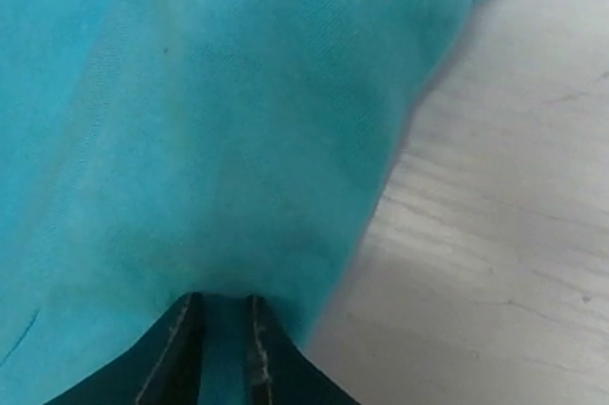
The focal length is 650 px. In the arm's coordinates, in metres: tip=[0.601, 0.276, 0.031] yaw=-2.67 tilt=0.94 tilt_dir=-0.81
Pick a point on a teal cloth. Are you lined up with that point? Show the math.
Teal cloth: at (62, 102)
Spot straight below the gripper: (221, 312)
Offset right in the image ≈ -0.042 m
Offset up in the image ≈ 0.050 m
Image right, in the arm's axes = (cos(yaw), sin(yaw)) = (cos(-2.67), sin(-2.67)) = (-0.891, -0.454)
Image up, in the arm's axes = (-sin(yaw), cos(yaw)) = (0.454, -0.891)
Move = offset right · image right + offset up · image up = -0.042 · (-0.891, -0.454) + 0.050 · (0.454, -0.891) = (0.060, -0.025) m
Goal = tip + move = (0.601, 0.276) + (0.060, -0.025) = (0.661, 0.251) m
Length of the move = √(0.060² + (-0.025)²) = 0.065 m
Lined up (within 0.02 m)? 0.065 ≥ 0.02, so no
